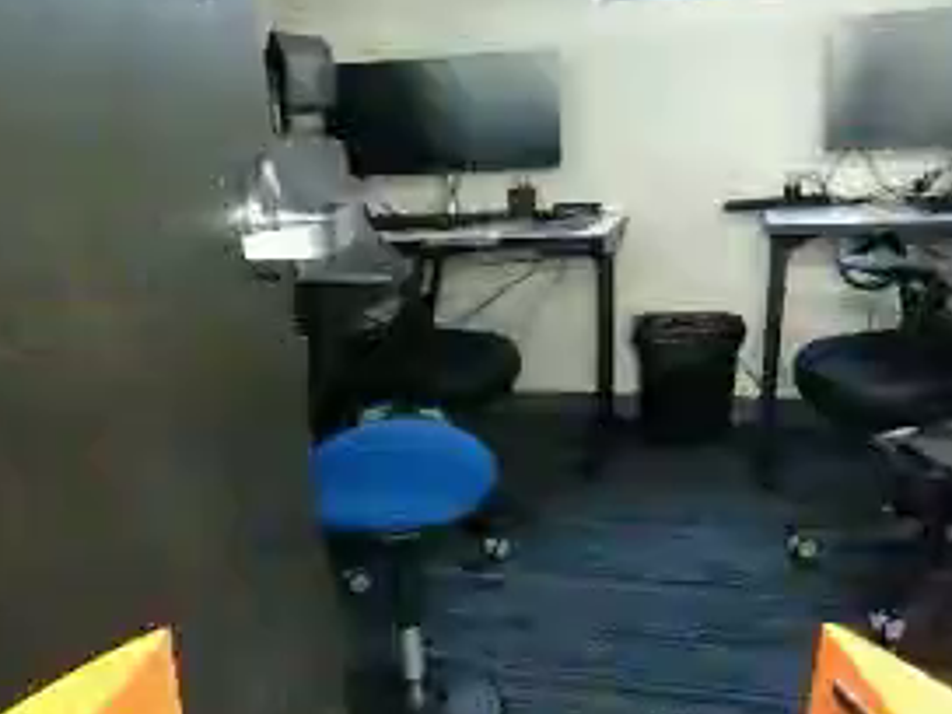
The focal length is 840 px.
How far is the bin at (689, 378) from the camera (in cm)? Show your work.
True span: about 31.1 cm
Edges: (638, 378), (733, 378)
Span in the image = 733 - 638 = 95 px
Depth = focal length * true span / span in the image = 840 * 31.1 / 95 = 275.0 cm
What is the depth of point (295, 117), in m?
2.042
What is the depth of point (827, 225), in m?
2.298
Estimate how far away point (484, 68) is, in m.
2.719
